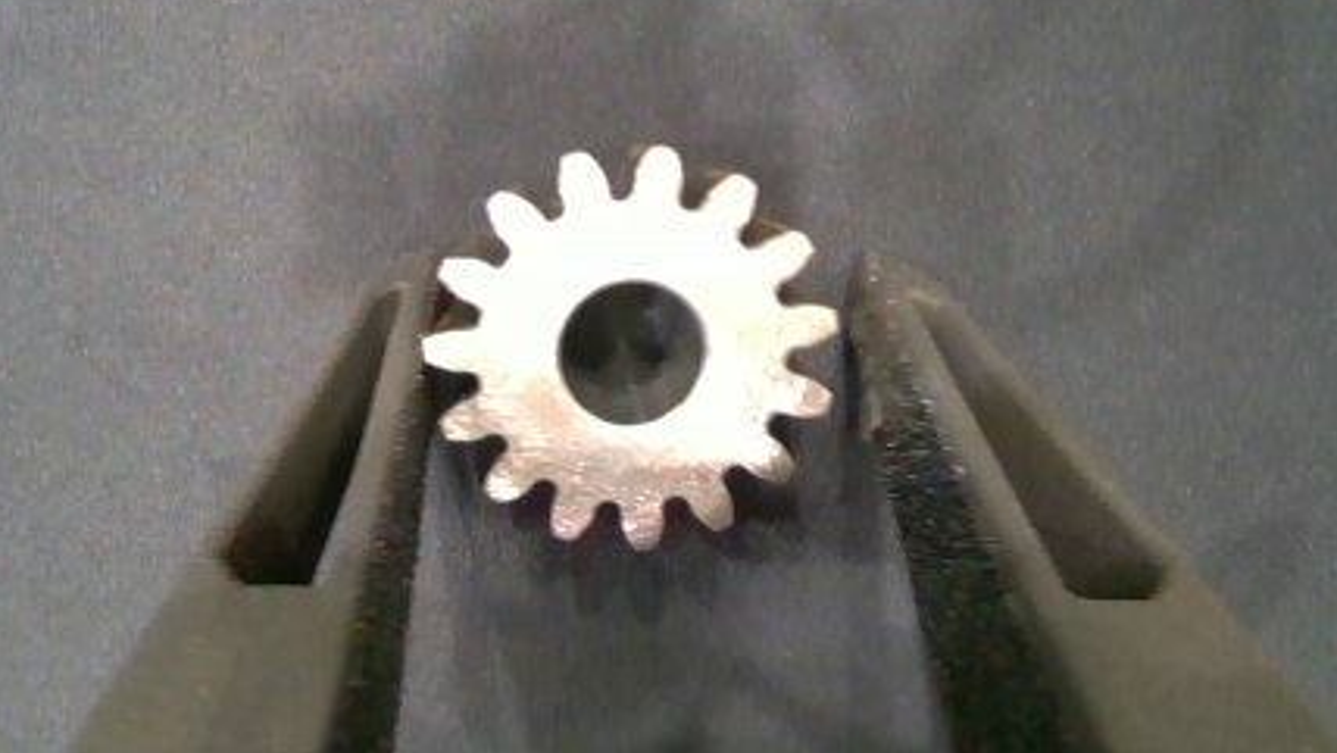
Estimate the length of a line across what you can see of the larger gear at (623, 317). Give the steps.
Actual span ≈ 3.8 cm
Endpoints: (581, 154), (671, 499)
Span in pixels = √((671 - 581)² + (499 - 154)²) = 357 px
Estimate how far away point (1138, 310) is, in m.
0.130
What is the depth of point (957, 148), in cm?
12.7
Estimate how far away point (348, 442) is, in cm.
9.5
